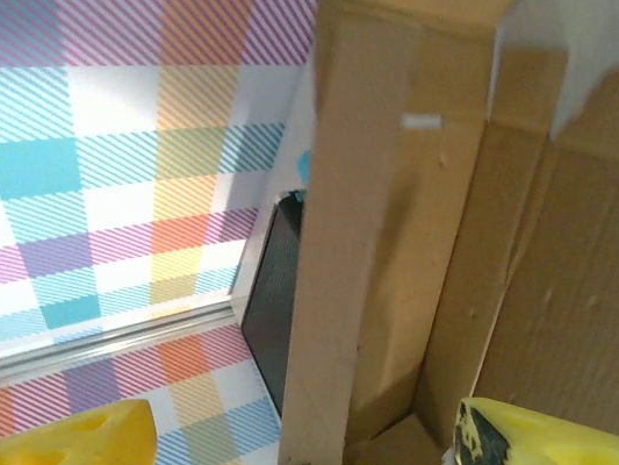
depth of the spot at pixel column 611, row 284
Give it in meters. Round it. Approximately 0.27 meters
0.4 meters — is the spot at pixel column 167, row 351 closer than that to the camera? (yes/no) No
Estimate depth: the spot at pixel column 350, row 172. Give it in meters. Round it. Approximately 0.21 meters
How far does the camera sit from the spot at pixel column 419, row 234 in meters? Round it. Approximately 0.33 meters
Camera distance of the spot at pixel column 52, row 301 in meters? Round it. Approximately 0.71 meters
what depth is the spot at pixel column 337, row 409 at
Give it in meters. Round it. Approximately 0.25 meters
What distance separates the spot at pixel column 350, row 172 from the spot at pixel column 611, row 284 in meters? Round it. Approximately 0.18 meters
